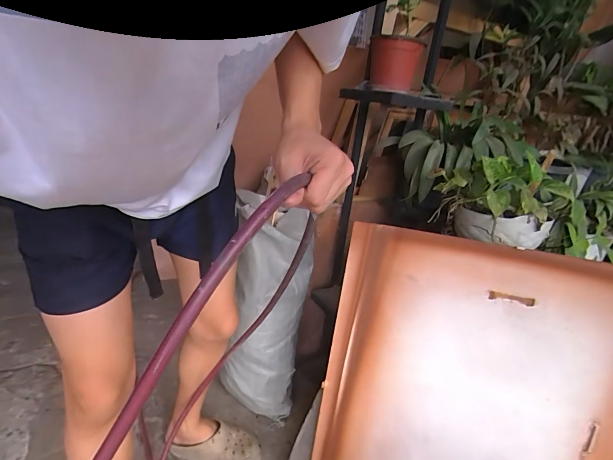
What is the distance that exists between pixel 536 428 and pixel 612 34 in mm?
1083

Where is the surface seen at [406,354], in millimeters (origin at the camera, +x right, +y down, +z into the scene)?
(203, 253, 733)

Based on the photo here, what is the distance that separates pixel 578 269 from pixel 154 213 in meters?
0.701

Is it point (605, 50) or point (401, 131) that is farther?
point (605, 50)

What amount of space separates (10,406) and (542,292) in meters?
1.372

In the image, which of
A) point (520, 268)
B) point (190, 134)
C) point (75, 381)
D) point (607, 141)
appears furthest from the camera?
point (607, 141)

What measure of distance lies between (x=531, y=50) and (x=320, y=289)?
3.051 feet

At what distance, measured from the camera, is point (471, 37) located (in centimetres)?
108.4

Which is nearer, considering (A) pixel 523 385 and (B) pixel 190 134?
(B) pixel 190 134

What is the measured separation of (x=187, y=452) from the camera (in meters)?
0.903

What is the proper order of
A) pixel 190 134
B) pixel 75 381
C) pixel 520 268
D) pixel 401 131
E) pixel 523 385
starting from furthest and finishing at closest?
pixel 401 131, pixel 523 385, pixel 520 268, pixel 75 381, pixel 190 134

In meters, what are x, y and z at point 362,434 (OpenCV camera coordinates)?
(0.121, 0.438, 0.770)

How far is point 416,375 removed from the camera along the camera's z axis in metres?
0.741

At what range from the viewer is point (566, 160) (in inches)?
46.31

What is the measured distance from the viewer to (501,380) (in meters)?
0.728

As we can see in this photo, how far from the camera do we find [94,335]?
0.496 m

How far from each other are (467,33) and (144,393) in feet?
4.213

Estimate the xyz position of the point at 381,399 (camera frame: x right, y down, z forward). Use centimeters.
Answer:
(15.7, 35.5, 75.5)

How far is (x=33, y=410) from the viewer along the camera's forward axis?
1007 millimetres

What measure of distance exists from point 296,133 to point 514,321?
0.590 meters

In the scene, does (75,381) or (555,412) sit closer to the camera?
(75,381)

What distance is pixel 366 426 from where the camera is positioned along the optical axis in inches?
30.13

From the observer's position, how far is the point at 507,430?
2.414ft
